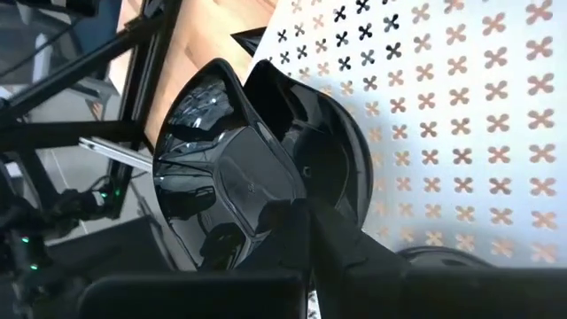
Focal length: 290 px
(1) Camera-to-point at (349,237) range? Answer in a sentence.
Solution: That's 7.3 centimeters.
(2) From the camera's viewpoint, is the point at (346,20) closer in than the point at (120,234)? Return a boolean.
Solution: true
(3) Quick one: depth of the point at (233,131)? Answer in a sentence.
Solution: I'd say 13.1 centimeters.
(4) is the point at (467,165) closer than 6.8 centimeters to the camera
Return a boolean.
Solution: false
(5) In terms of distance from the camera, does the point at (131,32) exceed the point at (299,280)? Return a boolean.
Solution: true
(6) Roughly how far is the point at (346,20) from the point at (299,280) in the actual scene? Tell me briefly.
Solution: Just about 12.8 centimeters.
